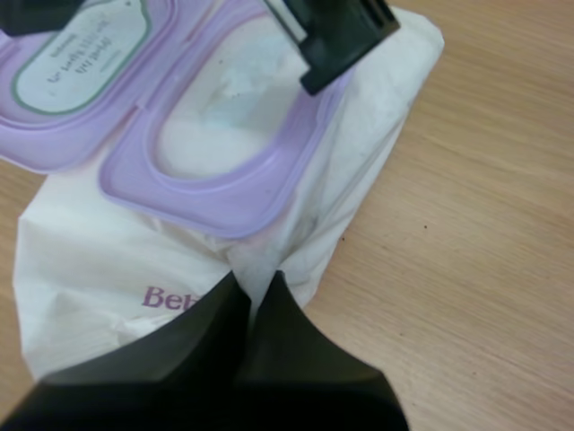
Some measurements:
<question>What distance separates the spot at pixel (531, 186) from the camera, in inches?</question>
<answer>Approximately 7.9 in.</answer>
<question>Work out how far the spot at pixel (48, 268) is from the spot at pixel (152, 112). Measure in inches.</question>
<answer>Approximately 2.7 in.</answer>
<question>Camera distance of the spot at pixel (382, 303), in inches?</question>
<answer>Approximately 6.8 in.</answer>
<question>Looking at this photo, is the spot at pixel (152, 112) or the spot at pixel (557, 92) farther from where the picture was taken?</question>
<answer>The spot at pixel (557, 92).</answer>
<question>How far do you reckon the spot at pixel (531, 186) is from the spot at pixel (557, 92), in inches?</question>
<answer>Approximately 3.2 in.</answer>
